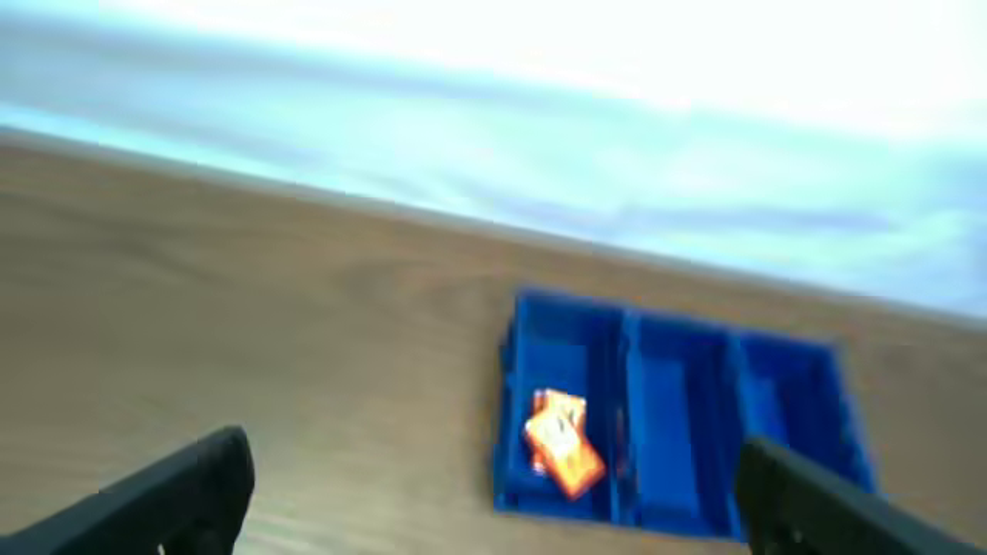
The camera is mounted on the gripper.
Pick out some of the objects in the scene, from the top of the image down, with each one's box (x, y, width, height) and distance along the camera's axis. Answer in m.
- white plastic sheet: [0, 0, 987, 318]; 0.390 m
- blue plastic bin: [494, 290, 380, 250]; 0.463 m
- orange and white packet: [531, 388, 55, 87]; 0.411 m
- orange and white packet: [524, 407, 81, 93]; 0.378 m

